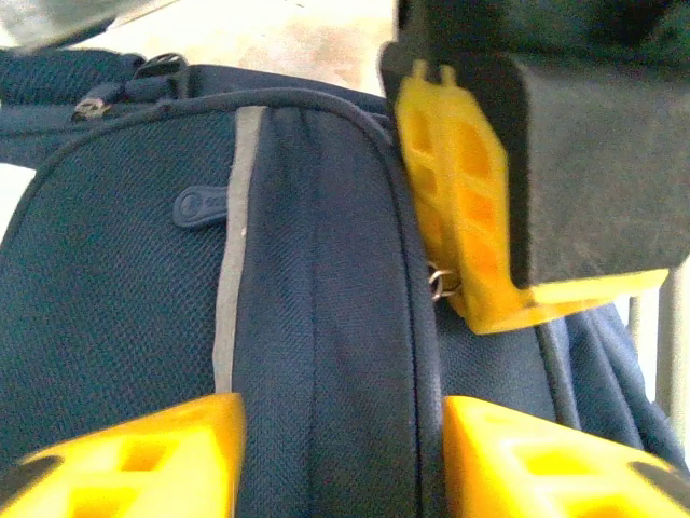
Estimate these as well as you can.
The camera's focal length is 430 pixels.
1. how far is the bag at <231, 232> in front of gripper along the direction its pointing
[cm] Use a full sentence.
The approach-axis offset between the TCP and the bag at <231, 232> is 3.7 cm.
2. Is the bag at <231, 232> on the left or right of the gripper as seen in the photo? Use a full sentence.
With respect to the fingers, the bag at <231, 232> is located on the left.
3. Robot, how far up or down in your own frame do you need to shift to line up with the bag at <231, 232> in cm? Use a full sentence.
In the tool frame, the up-or-down offset from the tool line to the bag at <231, 232> is 2.9 cm up.
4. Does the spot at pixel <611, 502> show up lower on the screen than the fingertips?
Yes.
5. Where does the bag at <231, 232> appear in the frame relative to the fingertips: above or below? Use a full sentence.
The bag at <231, 232> appears above the fingertips in the frame.
